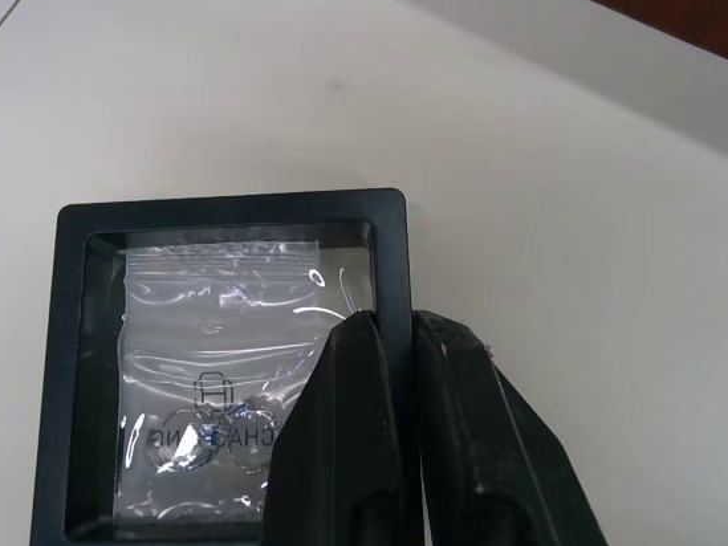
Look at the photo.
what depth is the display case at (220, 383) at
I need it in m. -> about 0.096m
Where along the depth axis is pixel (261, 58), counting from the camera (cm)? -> about 12.8cm
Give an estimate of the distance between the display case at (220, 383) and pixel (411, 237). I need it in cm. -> about 4.9cm
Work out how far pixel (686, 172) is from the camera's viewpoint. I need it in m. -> about 0.112m
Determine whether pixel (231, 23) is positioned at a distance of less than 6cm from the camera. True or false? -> false
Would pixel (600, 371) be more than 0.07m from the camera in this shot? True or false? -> true
